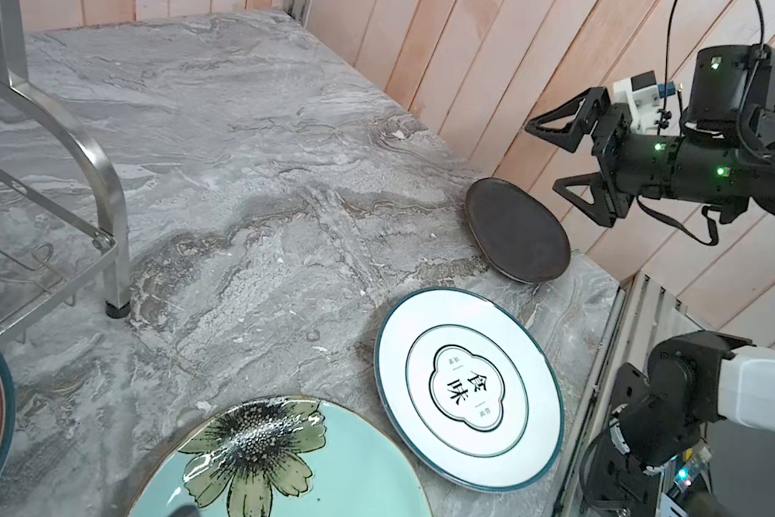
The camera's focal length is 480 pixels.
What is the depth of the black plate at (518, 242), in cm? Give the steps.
Real size ≈ 17.1 cm
Opposite edges: (468, 187), (558, 276)
Size in pixels = √((558 − 468)² + (276 − 187)²) = 127 px
Distance = focal length × real size ÷ size in pixels = 480 × 17.1 ÷ 127 = 64.6 cm
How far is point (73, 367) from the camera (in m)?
0.34
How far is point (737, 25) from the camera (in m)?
0.60
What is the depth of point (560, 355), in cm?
56.1
